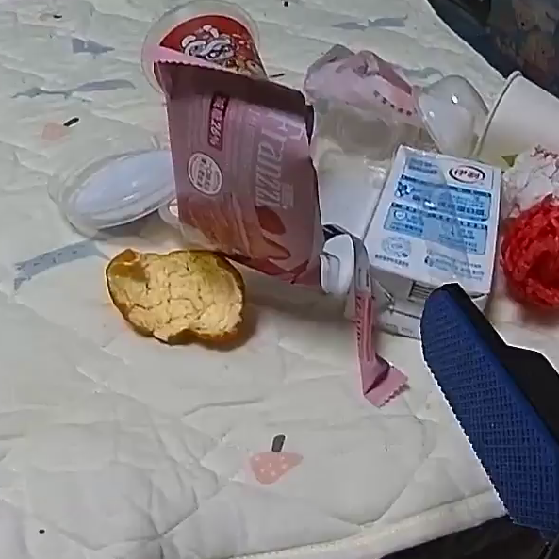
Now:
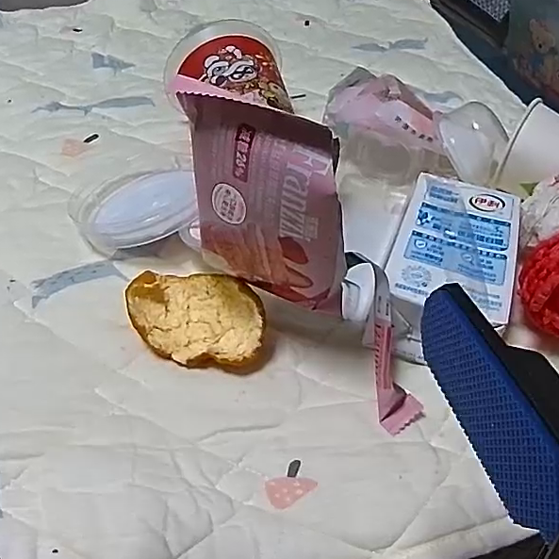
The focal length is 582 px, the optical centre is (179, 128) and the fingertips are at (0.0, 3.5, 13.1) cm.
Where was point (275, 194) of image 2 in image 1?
[250, 162]
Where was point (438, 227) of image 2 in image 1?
[418, 199]
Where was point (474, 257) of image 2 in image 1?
[455, 228]
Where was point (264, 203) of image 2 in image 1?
[239, 170]
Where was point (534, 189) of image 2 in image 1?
[515, 160]
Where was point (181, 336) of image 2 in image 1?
[162, 313]
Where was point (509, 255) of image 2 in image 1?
[490, 226]
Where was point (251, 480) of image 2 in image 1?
[235, 455]
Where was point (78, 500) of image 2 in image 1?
[63, 479]
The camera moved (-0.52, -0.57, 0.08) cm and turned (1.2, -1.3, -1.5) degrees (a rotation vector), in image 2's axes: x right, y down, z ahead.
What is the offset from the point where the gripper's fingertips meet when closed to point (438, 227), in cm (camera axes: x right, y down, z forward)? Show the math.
Same point in image 1: (418, 199)
Lens distortion: too large to triangulate
Estimated depth ≈ 27.3 cm
Right of the camera ≈ 13.2 cm
Down from the camera ≈ 5.0 cm
Offset = (right, down, depth) − fingertips = (13.2, 5.0, 27.3) − (0.0, 3.5, 13.1) = (13.2, 1.5, 14.2) cm
If I closed now, would that point be between the fingertips? no
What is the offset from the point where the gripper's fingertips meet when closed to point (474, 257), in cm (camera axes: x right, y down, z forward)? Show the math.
Same point in image 1: (455, 228)
Lens distortion: too large to triangulate
Estimated depth ≈ 25.1 cm
Right of the camera ≈ 14.3 cm
Down from the camera ≈ 6.2 cm
Offset = (right, down, depth) − fingertips = (14.3, 6.2, 25.1) − (0.0, 3.5, 13.1) = (14.3, 2.7, 12.0) cm
If I closed now, would that point be between the fingertips? no
